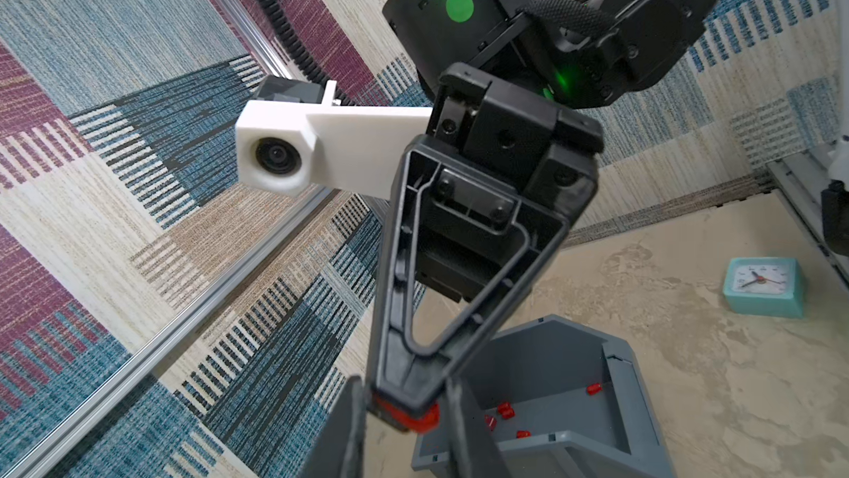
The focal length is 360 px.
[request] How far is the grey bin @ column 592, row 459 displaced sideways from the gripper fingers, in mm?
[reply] 170 right
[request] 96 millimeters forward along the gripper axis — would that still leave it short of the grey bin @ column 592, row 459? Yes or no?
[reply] Yes
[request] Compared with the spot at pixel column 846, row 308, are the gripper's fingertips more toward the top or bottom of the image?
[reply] Bottom
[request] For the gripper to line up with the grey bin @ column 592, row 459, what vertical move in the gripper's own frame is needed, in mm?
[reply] 265 down
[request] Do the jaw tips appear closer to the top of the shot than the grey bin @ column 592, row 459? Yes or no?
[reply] Yes
